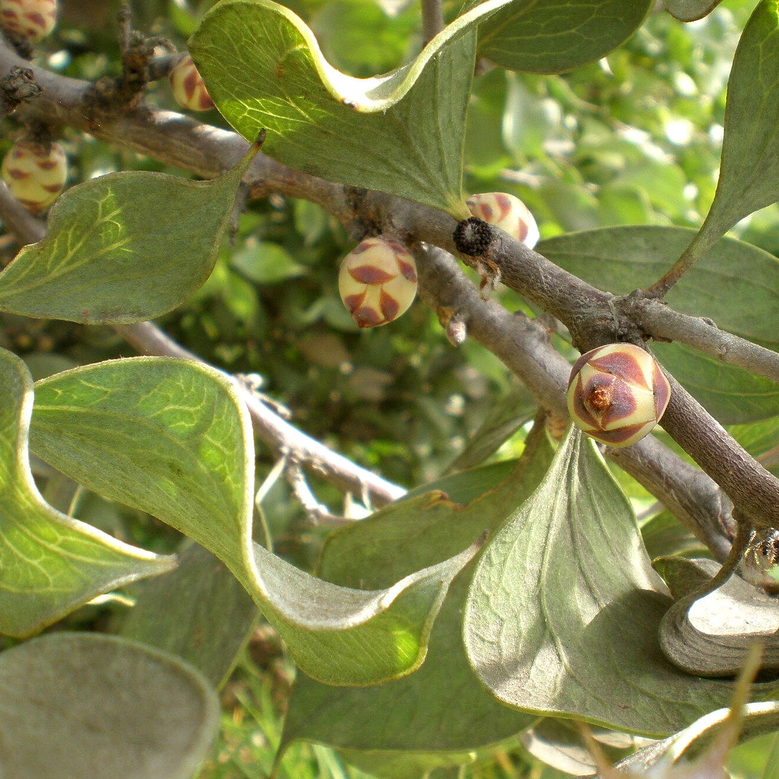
(1) Tell me how far into the scene the green leaf at (210, 502) sits, measured from the camera.
Solution: 130 mm
(2) How much distance separates the camera from the point at (139, 307)?
Solution: 158 mm
(3) how far is the point at (621, 607) from the green leaf at (210, 502) in real life
Solution: 62 mm
(4) the camera and the point at (108, 228) more than 60 mm apart? Write 1 for yes and 0 for no.
Solution: 1
(5) Now determine: the point at (621, 607) or the point at (398, 632), which is farther from the camera?
Solution: the point at (621, 607)
(6) Estimate, in the real 3D scene, the distance from the point at (398, 632) to the point at (139, 307).
Solution: 57 mm
